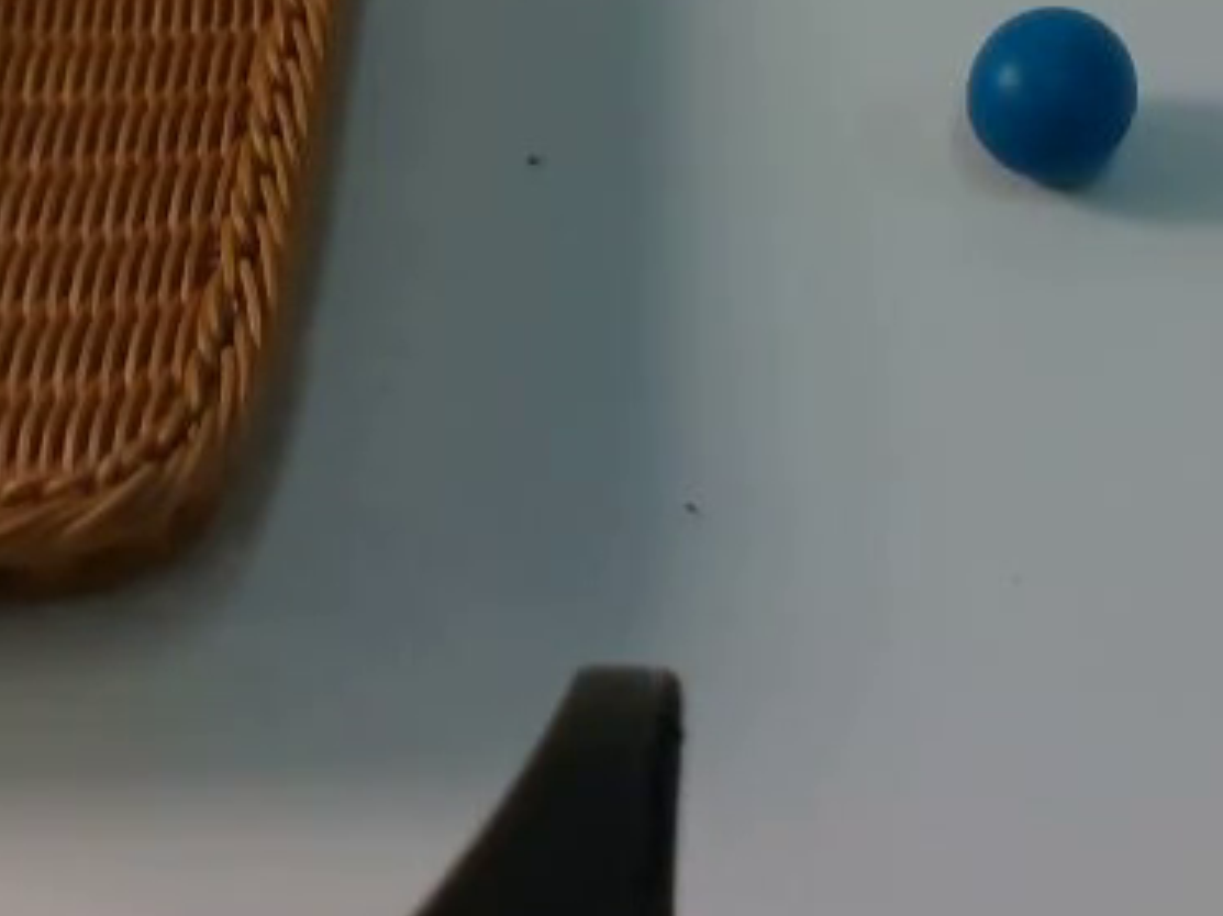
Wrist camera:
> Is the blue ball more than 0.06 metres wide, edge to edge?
no
